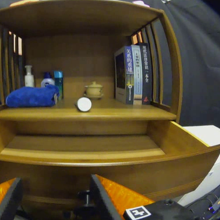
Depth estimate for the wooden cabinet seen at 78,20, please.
458 mm
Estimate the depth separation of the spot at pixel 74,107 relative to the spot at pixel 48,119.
125 mm
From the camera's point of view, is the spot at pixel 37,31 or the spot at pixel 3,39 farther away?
the spot at pixel 37,31
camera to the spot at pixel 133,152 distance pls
413 mm
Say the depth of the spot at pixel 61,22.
466 mm
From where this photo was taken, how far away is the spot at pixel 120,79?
598 mm
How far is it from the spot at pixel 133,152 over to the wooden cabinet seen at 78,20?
566 mm
